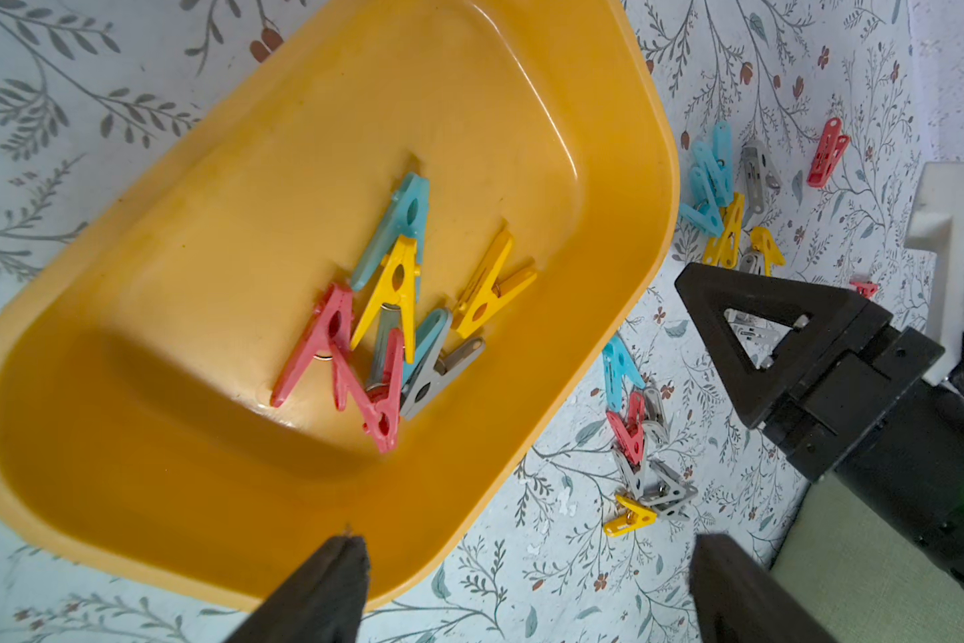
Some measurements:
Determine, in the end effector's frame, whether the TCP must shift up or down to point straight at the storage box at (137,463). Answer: down
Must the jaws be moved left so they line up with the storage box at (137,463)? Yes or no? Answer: Yes.
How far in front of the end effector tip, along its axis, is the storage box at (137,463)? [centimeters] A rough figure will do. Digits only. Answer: 5
